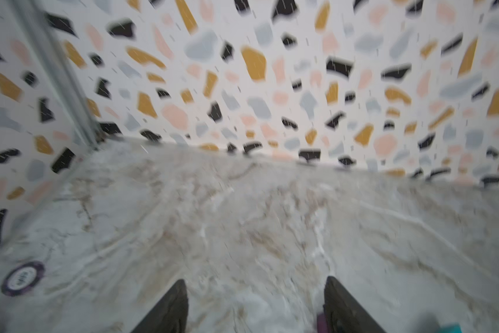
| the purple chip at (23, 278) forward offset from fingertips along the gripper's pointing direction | 11 centimeters |
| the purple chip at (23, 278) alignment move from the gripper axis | 31 centimeters left; 14 centimeters down |
